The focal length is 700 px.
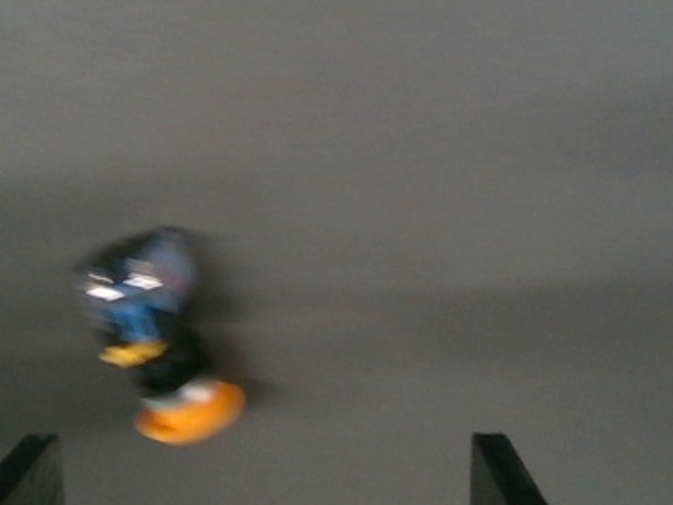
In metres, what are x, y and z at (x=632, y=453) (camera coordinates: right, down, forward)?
(0.129, 0.088, 0.316)

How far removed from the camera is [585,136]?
10.61 inches

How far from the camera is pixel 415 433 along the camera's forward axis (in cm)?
31.2

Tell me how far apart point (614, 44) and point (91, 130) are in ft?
0.658

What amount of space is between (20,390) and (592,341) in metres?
0.246

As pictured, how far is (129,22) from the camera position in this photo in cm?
25.2

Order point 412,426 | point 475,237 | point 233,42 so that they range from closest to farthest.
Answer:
point 233,42
point 475,237
point 412,426

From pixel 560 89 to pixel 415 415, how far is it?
0.148 meters

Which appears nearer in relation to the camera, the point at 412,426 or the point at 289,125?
the point at 289,125

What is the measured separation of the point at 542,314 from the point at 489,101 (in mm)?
91

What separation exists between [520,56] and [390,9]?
52 mm

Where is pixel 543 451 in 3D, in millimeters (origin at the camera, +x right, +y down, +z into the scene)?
(91, 87, 315)

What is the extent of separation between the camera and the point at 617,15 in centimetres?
25.5

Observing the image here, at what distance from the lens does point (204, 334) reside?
0.967 feet

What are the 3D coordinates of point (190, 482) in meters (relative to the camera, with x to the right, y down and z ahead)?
(-0.066, 0.104, 0.318)

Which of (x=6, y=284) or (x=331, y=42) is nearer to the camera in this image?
(x=331, y=42)

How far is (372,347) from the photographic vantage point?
11.72 inches

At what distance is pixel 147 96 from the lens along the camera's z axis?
10.29 inches

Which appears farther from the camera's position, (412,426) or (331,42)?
(412,426)

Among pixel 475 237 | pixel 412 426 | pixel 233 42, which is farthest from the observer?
pixel 412 426

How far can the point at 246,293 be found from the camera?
0.289 metres

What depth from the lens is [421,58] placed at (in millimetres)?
259

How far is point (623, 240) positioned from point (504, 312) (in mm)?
55
